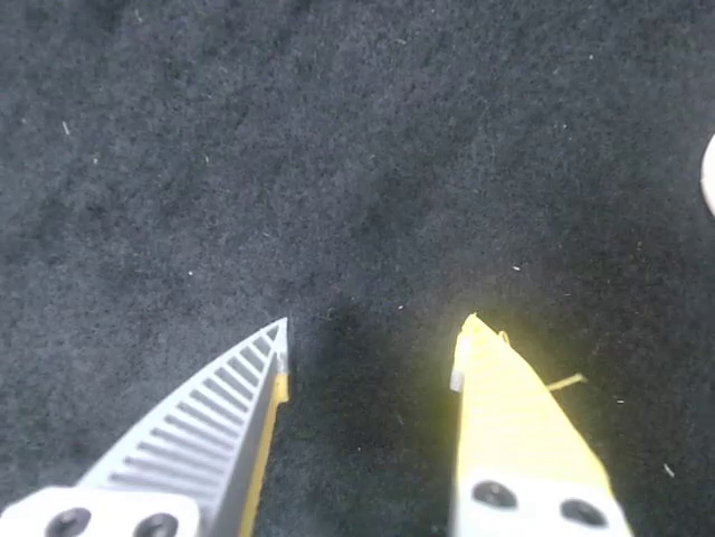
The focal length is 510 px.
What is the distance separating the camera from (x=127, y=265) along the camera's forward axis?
140 millimetres

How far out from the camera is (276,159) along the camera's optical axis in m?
0.141

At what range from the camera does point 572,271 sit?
14.2cm

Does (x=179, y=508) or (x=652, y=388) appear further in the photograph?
(x=652, y=388)

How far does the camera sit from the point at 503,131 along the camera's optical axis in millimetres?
142

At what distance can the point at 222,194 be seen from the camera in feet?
0.461

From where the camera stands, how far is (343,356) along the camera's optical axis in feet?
0.463

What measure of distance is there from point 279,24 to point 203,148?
0.040m

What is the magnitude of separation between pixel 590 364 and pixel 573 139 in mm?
63

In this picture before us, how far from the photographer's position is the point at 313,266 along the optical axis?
0.141 meters

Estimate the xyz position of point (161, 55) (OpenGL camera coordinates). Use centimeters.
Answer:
(-5.0, 5.6, -14.0)

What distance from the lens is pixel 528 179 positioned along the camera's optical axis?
5.59 inches

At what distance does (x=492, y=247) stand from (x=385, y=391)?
50 millimetres

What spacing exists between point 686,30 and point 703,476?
12.5 cm

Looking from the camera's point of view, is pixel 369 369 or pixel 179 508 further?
pixel 369 369

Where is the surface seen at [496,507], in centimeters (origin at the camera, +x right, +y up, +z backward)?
(2.2, -3.5, -7.2)

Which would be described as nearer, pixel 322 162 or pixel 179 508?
pixel 179 508

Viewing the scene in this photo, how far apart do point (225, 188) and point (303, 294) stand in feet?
0.120

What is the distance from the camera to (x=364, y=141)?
141 mm

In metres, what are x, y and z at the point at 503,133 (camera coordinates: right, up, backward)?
(0.044, 0.036, -0.142)

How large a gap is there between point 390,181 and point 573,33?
0.066m
